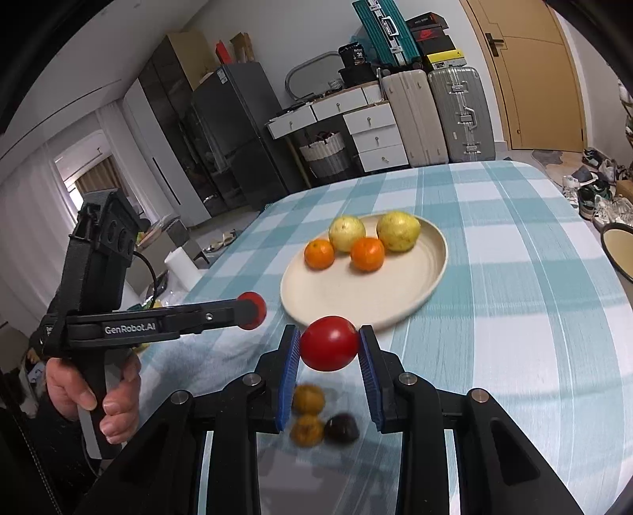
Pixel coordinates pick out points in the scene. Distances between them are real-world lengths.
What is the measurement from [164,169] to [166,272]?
2.438 m

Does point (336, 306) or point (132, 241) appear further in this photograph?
point (336, 306)

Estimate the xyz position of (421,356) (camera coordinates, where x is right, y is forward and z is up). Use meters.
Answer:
(0.077, 0.182, -0.068)

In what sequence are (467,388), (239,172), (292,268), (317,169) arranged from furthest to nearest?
1. (239,172)
2. (317,169)
3. (292,268)
4. (467,388)

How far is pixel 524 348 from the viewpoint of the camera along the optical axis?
14.1 centimetres

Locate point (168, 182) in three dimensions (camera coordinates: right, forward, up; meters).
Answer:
(-2.106, 2.534, 1.215)

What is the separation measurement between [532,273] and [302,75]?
7.400ft

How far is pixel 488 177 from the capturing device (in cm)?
35.2

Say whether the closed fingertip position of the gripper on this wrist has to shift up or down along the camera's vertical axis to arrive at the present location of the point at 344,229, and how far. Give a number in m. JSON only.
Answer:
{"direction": "up", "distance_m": 0.092}

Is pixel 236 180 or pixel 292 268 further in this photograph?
pixel 236 180

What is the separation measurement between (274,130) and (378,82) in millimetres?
876

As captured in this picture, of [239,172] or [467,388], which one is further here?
[239,172]

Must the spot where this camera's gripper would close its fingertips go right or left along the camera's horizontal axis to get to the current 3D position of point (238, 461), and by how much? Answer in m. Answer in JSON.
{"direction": "left", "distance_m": 0.022}

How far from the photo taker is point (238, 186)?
2314 mm

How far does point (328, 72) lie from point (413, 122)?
2.952 feet

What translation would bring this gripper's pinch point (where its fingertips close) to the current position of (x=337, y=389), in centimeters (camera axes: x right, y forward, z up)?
(0.7, 6.0, -6.0)

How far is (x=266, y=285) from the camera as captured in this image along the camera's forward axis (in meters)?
0.353

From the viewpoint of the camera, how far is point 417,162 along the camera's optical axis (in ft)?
4.868

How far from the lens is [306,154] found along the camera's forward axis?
1741mm

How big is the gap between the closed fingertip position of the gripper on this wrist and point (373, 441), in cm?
9.1

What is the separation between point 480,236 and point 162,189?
3.630m

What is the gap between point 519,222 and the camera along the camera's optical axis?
0.794ft

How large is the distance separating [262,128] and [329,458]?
7.022 ft

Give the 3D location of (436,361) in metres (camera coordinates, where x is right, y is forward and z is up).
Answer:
(0.087, 0.172, -0.070)

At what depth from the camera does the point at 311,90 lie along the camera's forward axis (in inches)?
65.77

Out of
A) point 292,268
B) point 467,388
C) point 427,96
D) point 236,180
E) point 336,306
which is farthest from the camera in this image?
point 236,180

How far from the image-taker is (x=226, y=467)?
0.126 feet
